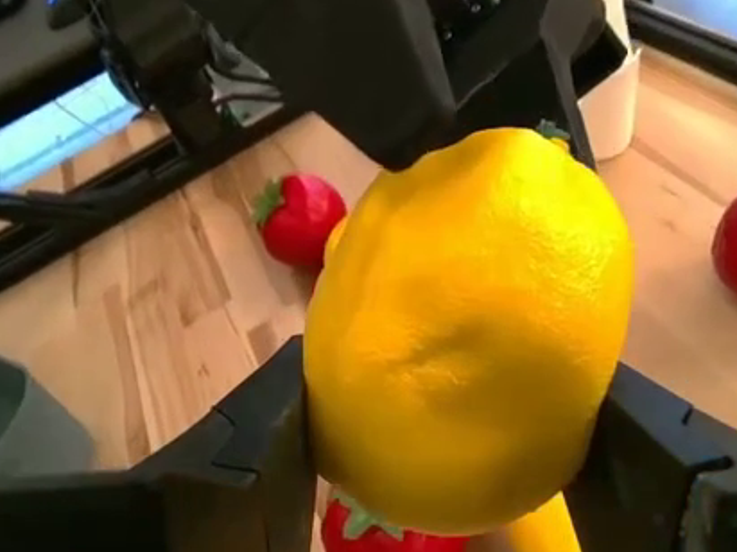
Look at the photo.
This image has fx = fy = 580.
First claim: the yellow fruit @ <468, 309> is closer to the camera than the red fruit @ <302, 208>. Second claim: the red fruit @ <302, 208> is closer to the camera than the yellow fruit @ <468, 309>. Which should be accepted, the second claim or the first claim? the first claim
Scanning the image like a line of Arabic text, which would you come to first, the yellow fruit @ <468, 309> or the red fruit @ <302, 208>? the yellow fruit
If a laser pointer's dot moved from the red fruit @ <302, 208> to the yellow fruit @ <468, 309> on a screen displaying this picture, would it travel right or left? right
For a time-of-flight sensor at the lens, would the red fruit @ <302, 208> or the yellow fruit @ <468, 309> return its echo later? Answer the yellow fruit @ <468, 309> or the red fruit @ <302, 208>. the red fruit
